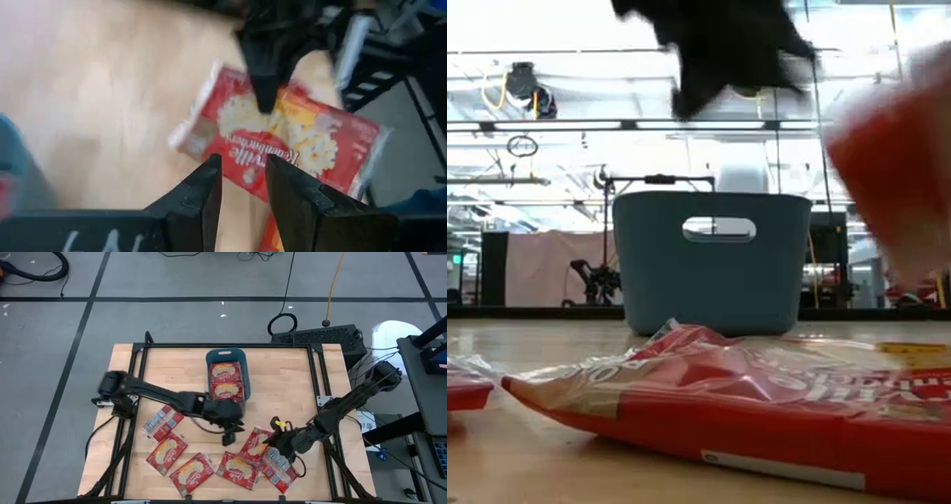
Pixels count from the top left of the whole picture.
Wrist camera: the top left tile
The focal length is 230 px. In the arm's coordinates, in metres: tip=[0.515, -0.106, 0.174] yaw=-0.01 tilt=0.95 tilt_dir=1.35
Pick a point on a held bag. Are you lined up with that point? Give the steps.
Held bag: pixel (293, 140)
Spot straight below the gripper: (190, 225)
Error right in the picture ≈ 0.067 m
Error up in the picture ≈ 0.055 m
Picture right, in the arm's axes = (cos(yaw), sin(yaw)) = (cos(-0.01), sin(-0.01)) = (1.000, -0.010)
Picture up, in the arm's axes = (-sin(yaw), cos(yaw)) = (0.010, 1.000)
Move = error right × picture right + error up × picture up = 0.067 × (1.000, -0.010) + 0.055 × (0.010, 1.000) = (0.068, 0.054) m
New position = tip + move = (0.515, -0.106) + (0.068, 0.054) = (0.583, -0.052) m
Length of the move = √(0.068² + 0.054²) = 0.087 m
Lined up (within 0.02 m)? 0.087 ≥ 0.02, so no
